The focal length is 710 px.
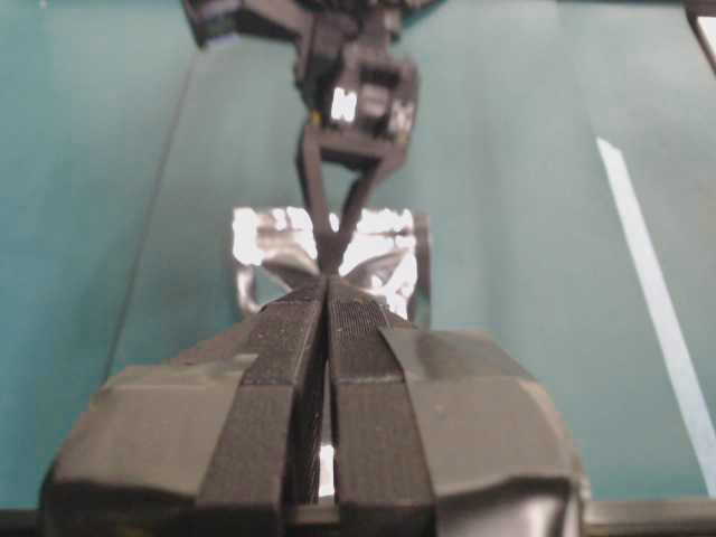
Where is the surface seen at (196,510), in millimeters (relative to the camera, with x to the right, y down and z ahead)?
(-13, 22, 64)

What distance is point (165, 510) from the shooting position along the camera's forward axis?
6.4 cm

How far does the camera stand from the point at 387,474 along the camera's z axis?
0.069 m

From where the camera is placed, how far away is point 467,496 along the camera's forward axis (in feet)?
0.214

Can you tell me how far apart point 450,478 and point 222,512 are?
0.021 metres

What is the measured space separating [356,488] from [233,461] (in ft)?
0.041

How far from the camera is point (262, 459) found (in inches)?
2.76

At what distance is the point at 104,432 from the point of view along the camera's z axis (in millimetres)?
72

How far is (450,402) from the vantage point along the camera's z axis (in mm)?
77

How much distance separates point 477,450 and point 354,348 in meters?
0.031

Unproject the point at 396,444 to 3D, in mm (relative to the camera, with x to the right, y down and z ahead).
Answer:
(5, 19, 73)

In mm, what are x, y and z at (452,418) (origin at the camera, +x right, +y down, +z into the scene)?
(11, 16, 75)

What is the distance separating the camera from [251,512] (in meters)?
0.064

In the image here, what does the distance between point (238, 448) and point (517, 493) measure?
27 mm

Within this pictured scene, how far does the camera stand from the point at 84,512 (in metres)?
0.065

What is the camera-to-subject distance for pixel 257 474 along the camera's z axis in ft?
0.223
